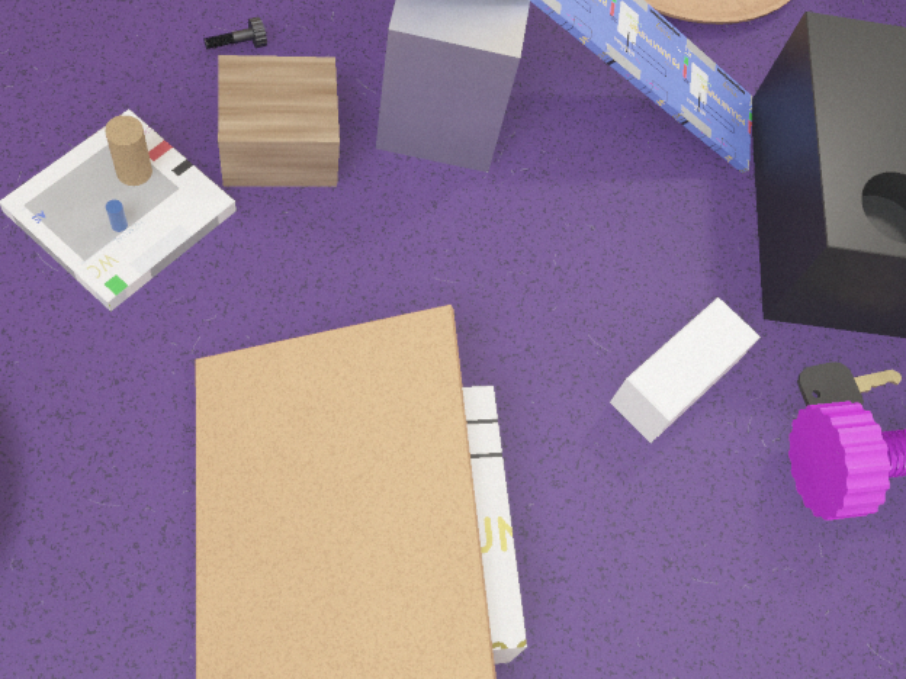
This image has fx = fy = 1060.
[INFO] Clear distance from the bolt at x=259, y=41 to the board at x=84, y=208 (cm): 5.1 cm
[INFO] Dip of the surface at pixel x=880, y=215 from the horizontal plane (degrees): 0 degrees
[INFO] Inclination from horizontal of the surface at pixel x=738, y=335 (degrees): 0 degrees
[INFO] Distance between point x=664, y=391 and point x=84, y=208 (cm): 26.2 cm
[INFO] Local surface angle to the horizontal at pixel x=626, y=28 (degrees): 34 degrees
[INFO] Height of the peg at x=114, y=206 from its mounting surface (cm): 1.5 cm
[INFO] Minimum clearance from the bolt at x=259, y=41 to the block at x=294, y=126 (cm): 2.8 cm
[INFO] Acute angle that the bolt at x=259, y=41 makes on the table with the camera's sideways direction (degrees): 23 degrees
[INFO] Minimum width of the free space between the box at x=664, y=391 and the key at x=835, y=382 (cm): 2.9 cm
